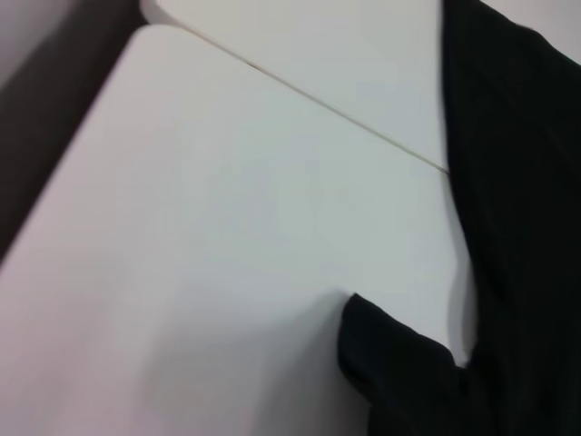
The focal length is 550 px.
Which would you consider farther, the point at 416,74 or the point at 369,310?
the point at 416,74

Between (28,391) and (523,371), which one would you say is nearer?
(28,391)

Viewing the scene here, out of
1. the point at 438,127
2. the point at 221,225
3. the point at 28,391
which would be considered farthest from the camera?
the point at 438,127

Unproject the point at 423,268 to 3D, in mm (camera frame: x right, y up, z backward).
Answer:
(87, -30, -346)

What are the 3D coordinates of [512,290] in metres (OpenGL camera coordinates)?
(0.150, -0.046, -0.367)

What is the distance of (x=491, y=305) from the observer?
357 mm

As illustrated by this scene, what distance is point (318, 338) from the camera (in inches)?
11.28

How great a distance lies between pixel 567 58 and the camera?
1.974 feet

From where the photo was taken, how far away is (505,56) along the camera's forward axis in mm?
536

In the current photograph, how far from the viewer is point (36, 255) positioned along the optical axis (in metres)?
0.24

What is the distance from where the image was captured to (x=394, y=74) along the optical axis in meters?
0.44

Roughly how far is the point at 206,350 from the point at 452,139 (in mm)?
271

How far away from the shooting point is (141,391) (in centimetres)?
23.3

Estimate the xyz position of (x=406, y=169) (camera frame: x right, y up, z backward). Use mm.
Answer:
(86, 36, -390)

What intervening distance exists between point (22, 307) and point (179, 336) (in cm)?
6.6

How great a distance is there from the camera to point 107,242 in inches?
10.18

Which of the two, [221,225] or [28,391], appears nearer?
[28,391]

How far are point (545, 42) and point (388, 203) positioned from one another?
0.35 meters

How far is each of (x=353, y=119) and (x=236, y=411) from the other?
0.22m

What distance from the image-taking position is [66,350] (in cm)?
22.7

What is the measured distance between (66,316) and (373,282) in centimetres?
16.9

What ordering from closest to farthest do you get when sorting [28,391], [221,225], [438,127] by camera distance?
[28,391] → [221,225] → [438,127]
